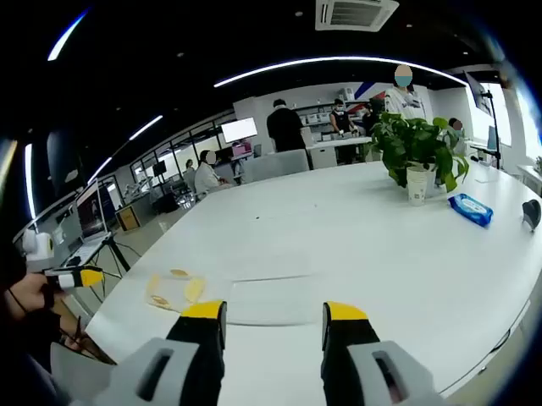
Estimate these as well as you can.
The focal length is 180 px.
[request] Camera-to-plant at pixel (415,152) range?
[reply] 376 millimetres
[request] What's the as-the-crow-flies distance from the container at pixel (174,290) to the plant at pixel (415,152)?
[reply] 762 millimetres
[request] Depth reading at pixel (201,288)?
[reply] 360 millimetres
